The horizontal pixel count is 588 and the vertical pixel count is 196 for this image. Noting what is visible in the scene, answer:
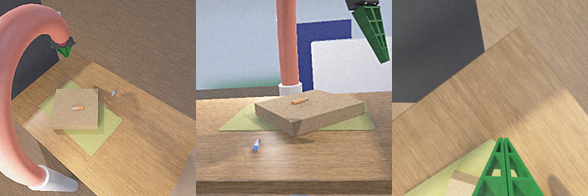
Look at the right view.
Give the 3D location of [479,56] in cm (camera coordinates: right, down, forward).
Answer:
(-2.3, -8.9, 32.0)

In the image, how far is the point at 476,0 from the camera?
4.026 ft

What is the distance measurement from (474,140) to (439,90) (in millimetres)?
129

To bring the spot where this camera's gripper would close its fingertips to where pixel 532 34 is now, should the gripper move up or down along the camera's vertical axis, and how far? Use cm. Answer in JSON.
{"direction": "up", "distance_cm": 55.9}

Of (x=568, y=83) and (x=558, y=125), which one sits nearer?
(x=558, y=125)

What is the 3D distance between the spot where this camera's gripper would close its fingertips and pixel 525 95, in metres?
0.173

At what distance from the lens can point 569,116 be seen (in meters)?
0.310

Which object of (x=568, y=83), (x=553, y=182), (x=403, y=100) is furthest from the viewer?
(x=568, y=83)

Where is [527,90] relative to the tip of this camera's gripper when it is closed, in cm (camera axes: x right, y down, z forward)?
(6.5, -6.5, 15.3)

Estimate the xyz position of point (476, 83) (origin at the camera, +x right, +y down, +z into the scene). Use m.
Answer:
(-0.029, -0.030, 0.318)

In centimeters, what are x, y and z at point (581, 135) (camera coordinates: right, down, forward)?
(18.7, 7.7, 30.8)

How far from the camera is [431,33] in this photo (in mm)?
481

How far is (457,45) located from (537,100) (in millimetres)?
484

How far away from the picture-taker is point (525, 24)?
1.208 metres

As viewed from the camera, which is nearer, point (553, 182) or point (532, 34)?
point (553, 182)

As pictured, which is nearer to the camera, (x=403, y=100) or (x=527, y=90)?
(x=527, y=90)

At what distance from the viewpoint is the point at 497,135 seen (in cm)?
31.3

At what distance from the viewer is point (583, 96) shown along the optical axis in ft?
3.850

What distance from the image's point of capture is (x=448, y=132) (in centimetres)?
31.6

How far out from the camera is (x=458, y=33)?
1.918 feet

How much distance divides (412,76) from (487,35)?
0.773 meters

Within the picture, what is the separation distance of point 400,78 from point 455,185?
489 mm

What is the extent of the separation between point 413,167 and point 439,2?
16.09 inches

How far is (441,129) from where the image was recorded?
317 mm

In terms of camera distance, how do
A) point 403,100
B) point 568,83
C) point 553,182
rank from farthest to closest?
1. point 568,83
2. point 403,100
3. point 553,182

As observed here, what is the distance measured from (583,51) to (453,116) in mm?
1259

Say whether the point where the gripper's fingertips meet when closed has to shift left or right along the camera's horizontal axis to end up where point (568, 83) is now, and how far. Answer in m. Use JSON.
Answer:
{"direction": "right", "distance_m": 0.604}
